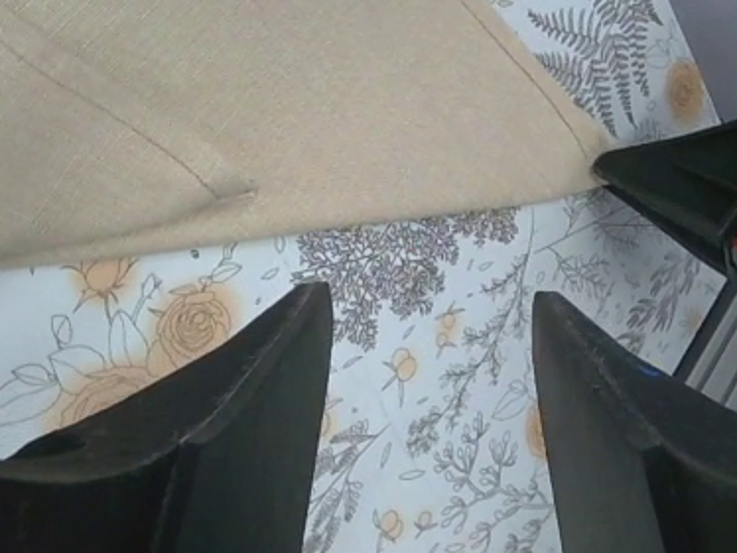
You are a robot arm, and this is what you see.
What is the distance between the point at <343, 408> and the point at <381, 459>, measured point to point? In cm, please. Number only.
3.2

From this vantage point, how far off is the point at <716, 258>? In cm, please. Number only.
36.7

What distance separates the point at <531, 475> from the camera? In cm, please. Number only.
39.2

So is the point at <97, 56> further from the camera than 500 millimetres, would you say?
no

